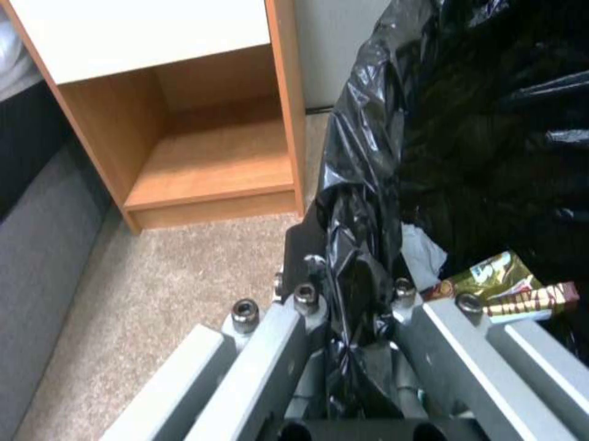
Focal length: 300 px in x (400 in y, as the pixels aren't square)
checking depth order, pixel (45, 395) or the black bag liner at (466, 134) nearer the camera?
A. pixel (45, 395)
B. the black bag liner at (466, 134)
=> B
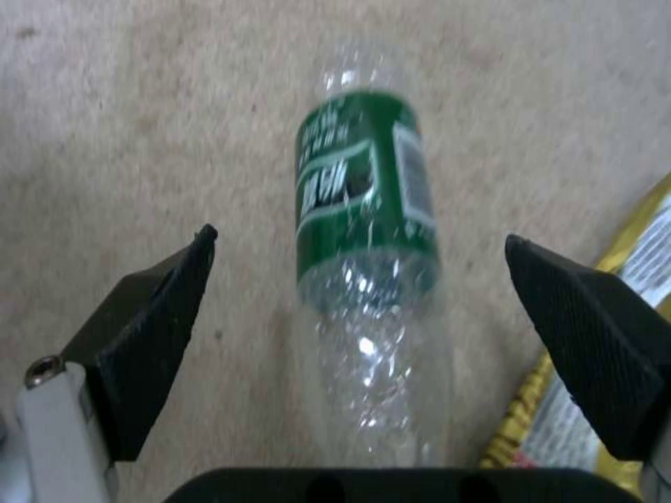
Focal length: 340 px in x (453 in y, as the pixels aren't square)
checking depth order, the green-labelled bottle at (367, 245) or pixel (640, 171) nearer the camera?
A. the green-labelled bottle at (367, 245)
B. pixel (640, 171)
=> A
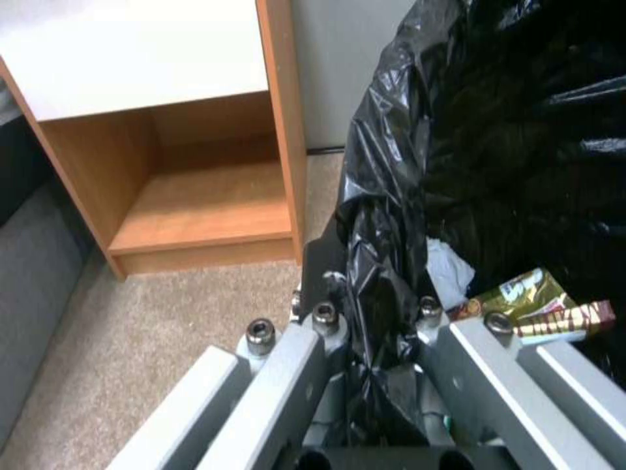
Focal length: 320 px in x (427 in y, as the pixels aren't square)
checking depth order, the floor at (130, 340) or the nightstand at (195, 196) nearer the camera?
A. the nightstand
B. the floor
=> B
